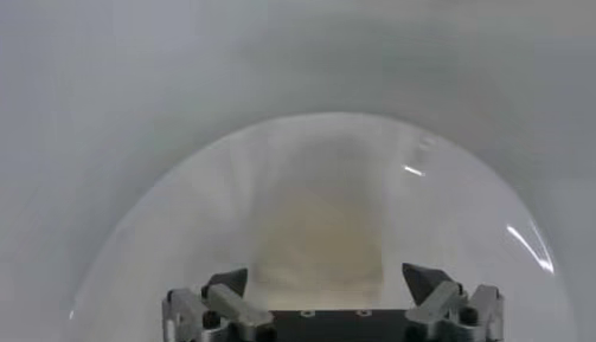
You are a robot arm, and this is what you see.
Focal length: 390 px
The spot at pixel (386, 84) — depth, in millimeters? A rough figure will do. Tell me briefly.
That's 267 mm.

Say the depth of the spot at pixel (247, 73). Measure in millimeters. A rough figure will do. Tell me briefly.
255 mm.

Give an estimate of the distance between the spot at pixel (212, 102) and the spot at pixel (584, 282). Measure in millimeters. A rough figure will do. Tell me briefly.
It's about 299 mm.

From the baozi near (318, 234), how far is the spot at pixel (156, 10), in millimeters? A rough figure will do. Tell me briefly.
Estimated: 174 mm.

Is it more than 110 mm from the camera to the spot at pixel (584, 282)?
Yes

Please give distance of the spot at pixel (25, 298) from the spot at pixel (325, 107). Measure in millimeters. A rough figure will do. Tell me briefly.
Looks like 216 mm.

